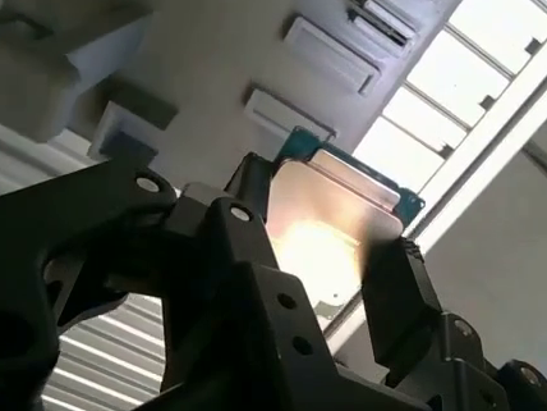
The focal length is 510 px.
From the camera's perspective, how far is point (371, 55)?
0.299m

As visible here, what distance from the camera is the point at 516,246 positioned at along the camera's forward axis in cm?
131.6

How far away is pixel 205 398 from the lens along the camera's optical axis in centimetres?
7.2

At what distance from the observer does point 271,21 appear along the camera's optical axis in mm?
297

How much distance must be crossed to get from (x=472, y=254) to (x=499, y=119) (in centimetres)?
110.4

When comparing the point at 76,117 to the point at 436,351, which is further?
the point at 76,117

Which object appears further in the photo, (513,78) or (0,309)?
(513,78)

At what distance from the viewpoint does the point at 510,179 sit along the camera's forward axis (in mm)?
1227

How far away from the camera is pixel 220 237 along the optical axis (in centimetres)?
9.9

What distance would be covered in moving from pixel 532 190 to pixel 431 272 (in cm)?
34.0

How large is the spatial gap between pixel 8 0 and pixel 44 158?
98mm

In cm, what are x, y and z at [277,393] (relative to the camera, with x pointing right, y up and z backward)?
(0.1, -2.5, -6.7)

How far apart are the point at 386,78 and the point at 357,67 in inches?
0.84

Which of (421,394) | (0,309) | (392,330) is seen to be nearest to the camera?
(0,309)

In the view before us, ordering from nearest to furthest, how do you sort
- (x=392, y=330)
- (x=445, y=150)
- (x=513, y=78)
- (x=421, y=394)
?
(x=421, y=394)
(x=392, y=330)
(x=513, y=78)
(x=445, y=150)

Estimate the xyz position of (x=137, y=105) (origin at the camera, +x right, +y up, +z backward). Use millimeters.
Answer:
(-78, 57, -301)

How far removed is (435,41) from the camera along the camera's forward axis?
301 millimetres

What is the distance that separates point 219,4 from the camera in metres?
0.295

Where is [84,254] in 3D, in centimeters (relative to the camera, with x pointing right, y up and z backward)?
(-3.3, -0.9, -9.0)

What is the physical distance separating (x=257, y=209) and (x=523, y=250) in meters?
1.384

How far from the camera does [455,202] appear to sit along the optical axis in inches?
13.69

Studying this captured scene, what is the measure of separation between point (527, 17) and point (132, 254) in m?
0.286

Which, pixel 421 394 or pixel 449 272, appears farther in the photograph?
pixel 449 272
